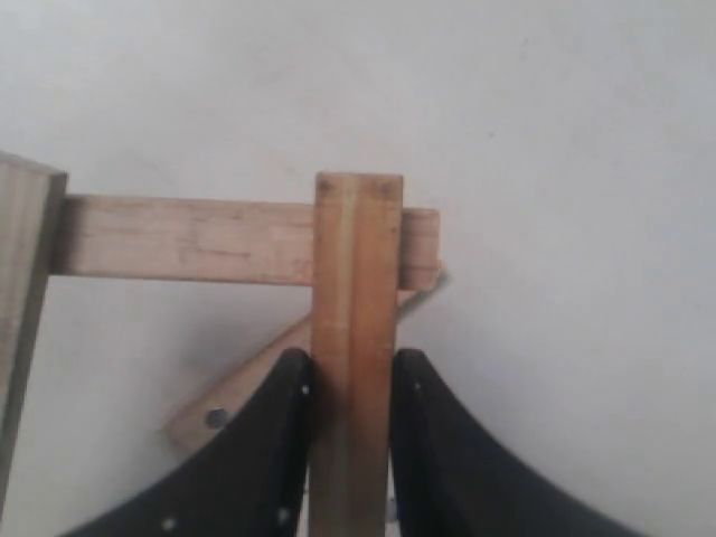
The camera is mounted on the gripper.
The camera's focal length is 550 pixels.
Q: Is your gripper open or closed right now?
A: Closed on a wooden stick.
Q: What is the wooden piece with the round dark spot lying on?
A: It is lying on the pale, whitish surface.
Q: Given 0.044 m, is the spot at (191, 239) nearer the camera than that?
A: nope
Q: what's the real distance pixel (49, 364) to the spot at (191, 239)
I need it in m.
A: 0.116
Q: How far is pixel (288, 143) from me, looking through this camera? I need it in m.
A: 0.195
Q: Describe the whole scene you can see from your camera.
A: Black gripper fingers reach in from the bottom and hold a reddish-brown wooden stick between them. Another wooden stick runs crosswise behind it, and a thicker piece of wood stands at the left edge. Behind them is a pale, whitish surface with another flat wooden piece lying at an angle.
